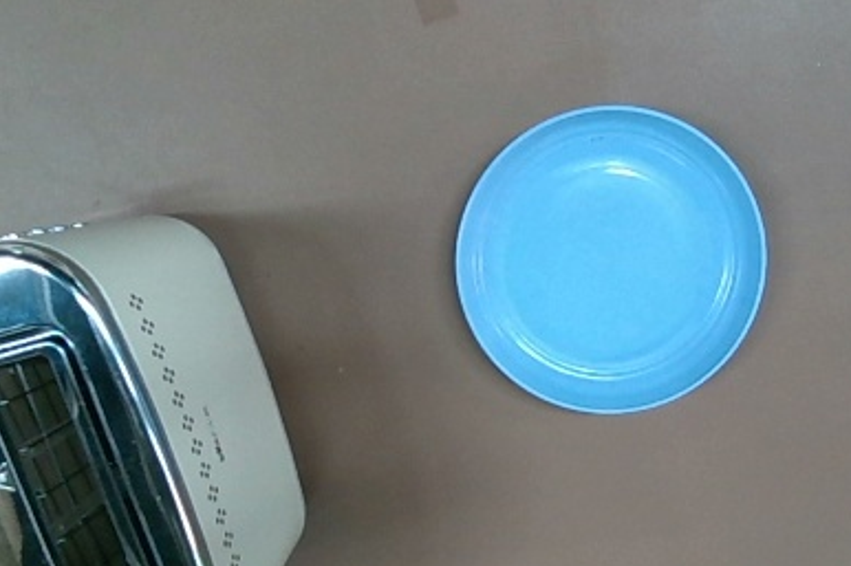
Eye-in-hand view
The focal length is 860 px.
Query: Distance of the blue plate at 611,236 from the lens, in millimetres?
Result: 558 mm
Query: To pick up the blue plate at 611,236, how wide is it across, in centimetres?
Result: 19.8 cm
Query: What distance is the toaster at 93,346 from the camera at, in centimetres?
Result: 39.0 cm
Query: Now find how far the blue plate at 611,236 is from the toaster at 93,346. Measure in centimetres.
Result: 31.1 cm
